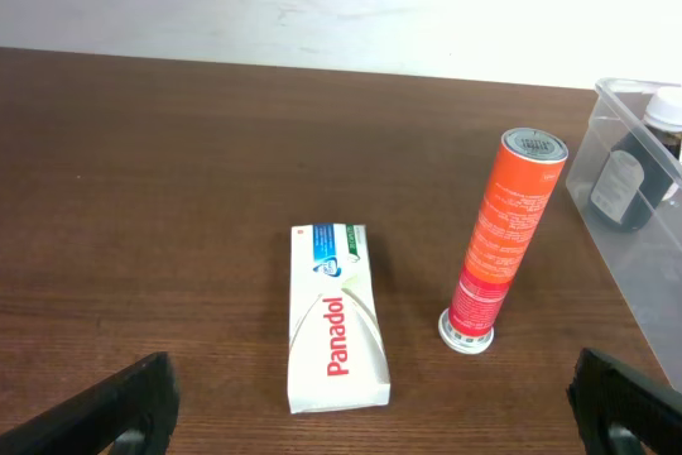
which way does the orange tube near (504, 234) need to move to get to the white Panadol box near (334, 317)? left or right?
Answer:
left
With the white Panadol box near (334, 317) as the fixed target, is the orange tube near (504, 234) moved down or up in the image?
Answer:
down
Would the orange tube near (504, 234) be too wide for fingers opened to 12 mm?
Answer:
yes
